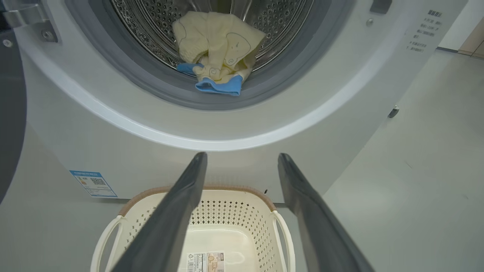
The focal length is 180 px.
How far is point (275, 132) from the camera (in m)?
0.320
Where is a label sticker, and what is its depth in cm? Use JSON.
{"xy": [202, 261], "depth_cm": 38.6}
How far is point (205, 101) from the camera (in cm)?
28.0
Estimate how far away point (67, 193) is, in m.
0.480
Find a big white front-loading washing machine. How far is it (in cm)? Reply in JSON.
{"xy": [121, 117], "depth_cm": 29.1}
